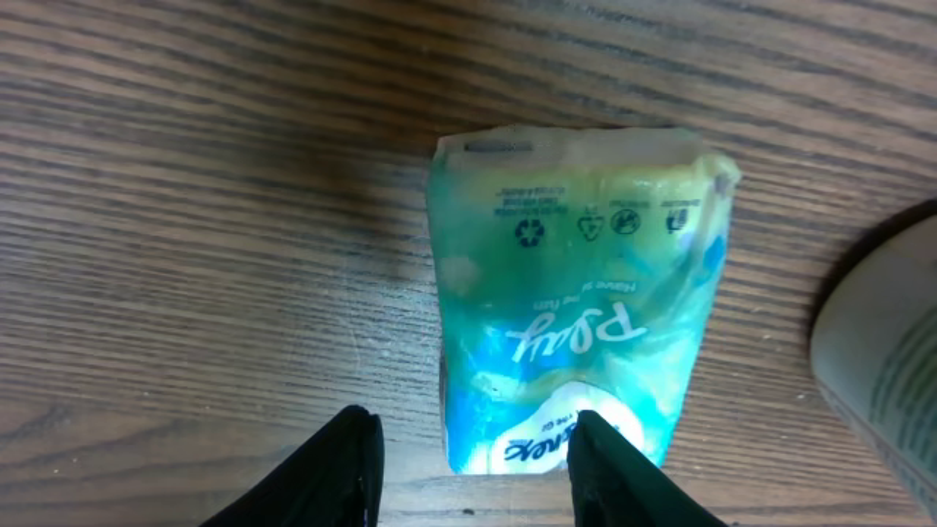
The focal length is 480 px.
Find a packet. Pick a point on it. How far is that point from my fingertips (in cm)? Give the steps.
Where the fingertips would meet: at (465, 433), depth ≈ 9.5 cm
Packet: at (580, 212), depth ≈ 8.1 cm
Forward = object depth - fingertip depth = 8.1 - 9.5 = -1.4 cm
Right of the fingertips ≈ 2.0 cm
Down from the fingertips ≈ -4.2 cm
Distance = √(forward² + right² + down²) = √((-1.4)² + 2.0² + (-4.2)²) = 4.9 cm
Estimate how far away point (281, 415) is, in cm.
13.6
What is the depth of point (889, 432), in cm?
9.5
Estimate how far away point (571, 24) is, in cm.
8.7
